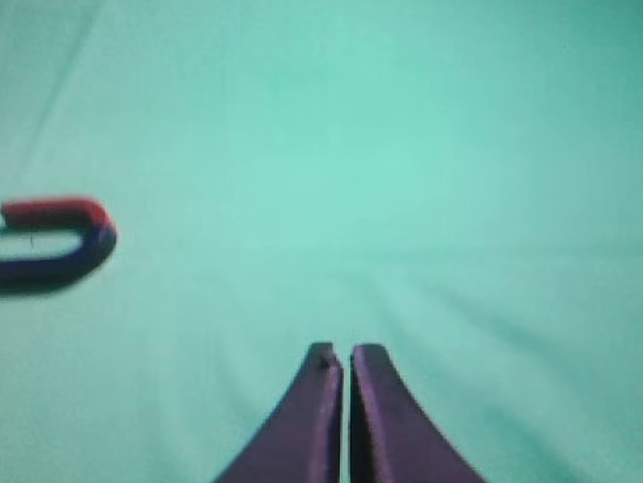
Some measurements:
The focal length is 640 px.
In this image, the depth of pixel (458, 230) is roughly 41.7cm.
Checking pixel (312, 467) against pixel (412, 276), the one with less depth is pixel (312, 467).
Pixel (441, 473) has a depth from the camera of 7.6cm.
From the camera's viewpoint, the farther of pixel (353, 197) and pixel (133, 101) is pixel (133, 101).
